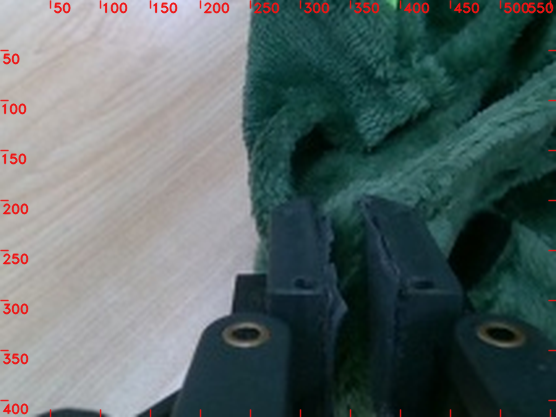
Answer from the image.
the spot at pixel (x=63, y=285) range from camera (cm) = 21
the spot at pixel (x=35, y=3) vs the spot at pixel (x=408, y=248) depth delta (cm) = 19
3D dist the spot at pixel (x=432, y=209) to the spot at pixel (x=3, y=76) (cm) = 22
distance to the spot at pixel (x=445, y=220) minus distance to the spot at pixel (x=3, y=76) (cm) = -15
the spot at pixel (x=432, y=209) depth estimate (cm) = 10
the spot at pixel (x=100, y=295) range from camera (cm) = 20
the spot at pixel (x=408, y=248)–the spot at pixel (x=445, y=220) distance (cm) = 2
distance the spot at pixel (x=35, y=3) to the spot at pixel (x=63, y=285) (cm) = 14
